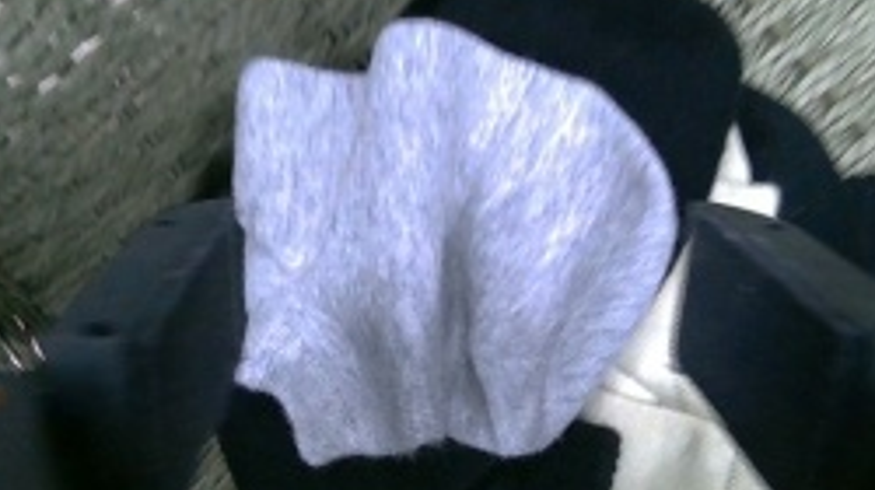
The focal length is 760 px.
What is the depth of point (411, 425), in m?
0.135
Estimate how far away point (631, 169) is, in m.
0.139
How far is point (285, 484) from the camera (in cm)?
15.0
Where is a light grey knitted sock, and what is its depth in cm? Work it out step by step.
Position in the image: (453, 187)
Edge pixels: (451, 25), (459, 438)
Size in pixels = sqrt((459 - 451)^2 + (438 - 25)^2) = 413 px
Physical size: about 7.8 cm
Depth = focal length * physical size / size in pixels = 760 * 7.8 / 413 = 14.4 cm
